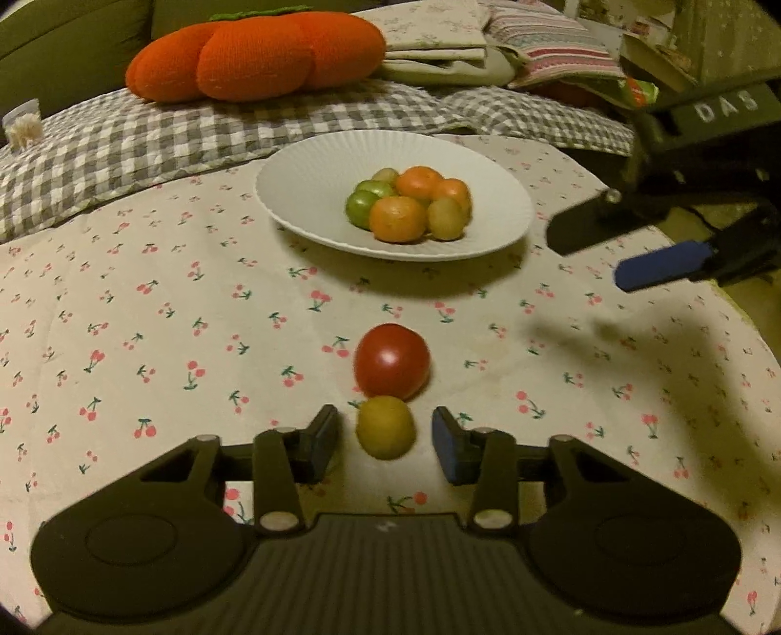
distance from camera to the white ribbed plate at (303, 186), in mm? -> 269 mm
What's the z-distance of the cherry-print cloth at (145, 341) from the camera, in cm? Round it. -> 19 cm
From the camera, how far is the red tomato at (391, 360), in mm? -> 163 mm
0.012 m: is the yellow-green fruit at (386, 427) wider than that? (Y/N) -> Y
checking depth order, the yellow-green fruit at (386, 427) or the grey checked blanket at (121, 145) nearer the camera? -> The yellow-green fruit
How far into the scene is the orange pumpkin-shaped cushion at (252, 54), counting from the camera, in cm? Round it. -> 28 cm
